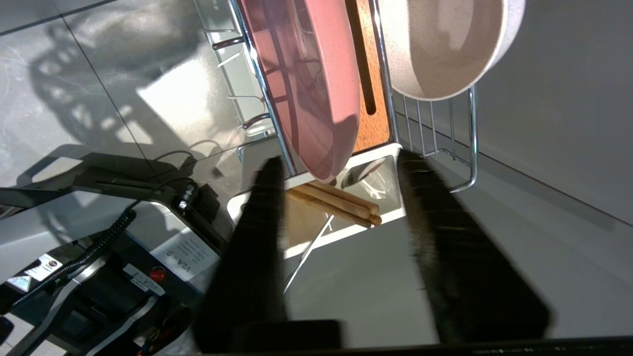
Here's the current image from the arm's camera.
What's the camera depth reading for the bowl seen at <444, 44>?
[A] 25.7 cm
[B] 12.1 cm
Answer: [A]
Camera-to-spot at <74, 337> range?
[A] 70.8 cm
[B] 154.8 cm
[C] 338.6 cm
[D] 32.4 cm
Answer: [A]
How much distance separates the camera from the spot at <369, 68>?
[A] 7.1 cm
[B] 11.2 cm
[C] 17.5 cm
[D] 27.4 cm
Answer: [D]
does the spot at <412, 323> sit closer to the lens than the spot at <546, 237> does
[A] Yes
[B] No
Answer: [A]
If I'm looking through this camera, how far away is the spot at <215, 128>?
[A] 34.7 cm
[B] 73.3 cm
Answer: [B]
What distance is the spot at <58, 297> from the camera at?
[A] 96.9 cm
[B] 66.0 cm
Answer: [B]
